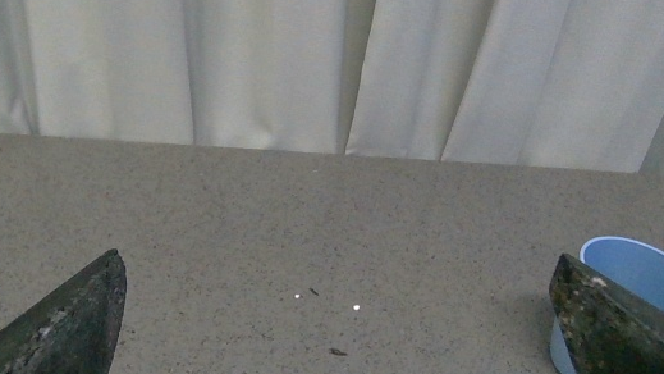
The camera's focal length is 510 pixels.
The lateral offset of the cup from the gripper fingertips is 258 mm to the right.
Looking down the gripper's axis, the fingertips are behind the cup by 220 mm.
